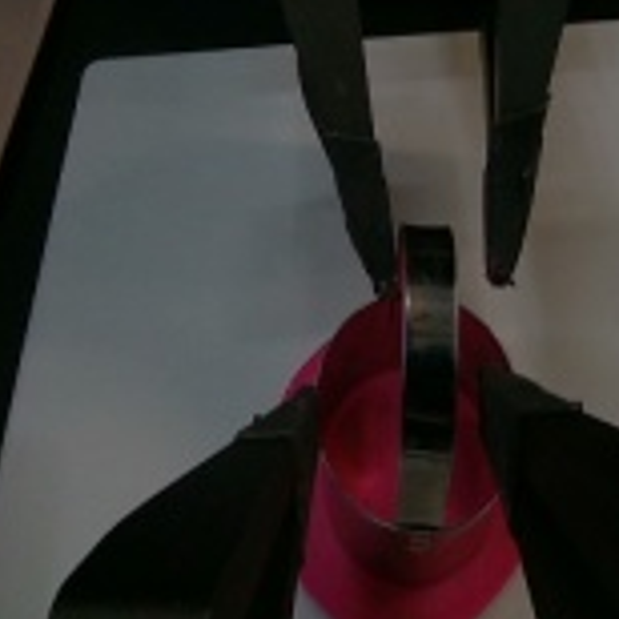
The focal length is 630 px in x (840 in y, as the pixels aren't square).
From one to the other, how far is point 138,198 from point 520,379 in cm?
18.6

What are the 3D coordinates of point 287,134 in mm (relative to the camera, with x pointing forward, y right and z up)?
(277, -9, 57)

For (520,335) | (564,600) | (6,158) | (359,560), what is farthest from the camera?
(6,158)

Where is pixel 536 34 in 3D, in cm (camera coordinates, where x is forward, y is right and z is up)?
(15.9, 6.0, 5.4)

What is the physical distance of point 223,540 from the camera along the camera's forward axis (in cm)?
8.5

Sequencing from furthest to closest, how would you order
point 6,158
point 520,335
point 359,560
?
point 6,158
point 520,335
point 359,560

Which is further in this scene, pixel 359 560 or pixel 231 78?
pixel 231 78

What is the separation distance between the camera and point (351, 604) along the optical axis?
0.570 ft

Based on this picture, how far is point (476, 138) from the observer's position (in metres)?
0.267

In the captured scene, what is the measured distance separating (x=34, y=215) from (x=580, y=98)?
0.240 metres

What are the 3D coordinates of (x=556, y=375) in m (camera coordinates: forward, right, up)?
(0.213, 0.086, -0.017)

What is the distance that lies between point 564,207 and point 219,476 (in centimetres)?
19.3

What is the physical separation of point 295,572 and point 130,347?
0.131m

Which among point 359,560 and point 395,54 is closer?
point 359,560

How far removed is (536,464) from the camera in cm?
10.5

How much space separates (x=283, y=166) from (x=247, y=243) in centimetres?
3.4

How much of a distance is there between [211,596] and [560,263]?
0.196 meters

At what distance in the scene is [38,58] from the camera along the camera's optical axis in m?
0.316

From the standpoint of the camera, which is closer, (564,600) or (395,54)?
(564,600)

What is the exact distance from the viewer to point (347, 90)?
169 millimetres

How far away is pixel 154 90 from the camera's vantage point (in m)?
0.297

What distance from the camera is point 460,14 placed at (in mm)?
306

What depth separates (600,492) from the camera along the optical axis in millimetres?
83
